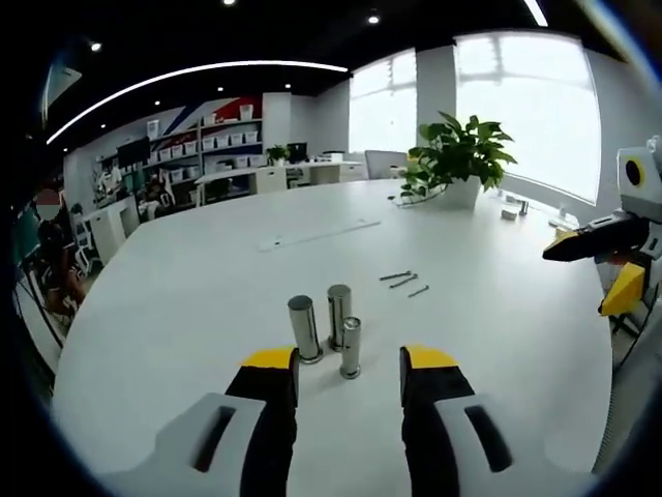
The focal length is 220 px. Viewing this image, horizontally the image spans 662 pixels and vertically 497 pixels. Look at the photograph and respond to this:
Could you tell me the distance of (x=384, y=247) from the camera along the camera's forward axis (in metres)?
0.41

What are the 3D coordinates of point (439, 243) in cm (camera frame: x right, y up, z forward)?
(19.7, 1.8, 42.4)

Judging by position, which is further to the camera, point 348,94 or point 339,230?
point 348,94

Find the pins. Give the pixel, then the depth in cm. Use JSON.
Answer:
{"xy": [332, 329], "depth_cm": 19.1}

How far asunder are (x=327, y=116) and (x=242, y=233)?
5.37 metres

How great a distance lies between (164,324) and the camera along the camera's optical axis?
201mm

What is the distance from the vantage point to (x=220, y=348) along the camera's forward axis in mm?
187

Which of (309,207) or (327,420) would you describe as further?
(309,207)

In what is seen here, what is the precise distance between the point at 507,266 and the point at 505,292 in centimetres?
10.2

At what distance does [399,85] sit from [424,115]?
86.1 centimetres

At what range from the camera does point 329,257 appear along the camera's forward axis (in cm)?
37.1

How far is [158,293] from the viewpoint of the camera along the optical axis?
10.06 inches

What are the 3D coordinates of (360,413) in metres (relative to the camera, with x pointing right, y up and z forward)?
(0.013, -0.125, 0.137)

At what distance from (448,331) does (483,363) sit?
58mm

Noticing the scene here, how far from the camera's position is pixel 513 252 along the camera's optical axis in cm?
39.4

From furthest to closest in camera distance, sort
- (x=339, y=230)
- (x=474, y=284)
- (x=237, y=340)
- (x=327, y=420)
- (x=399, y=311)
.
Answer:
1. (x=339, y=230)
2. (x=474, y=284)
3. (x=399, y=311)
4. (x=237, y=340)
5. (x=327, y=420)

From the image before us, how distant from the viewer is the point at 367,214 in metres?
0.60

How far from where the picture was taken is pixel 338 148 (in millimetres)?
4569
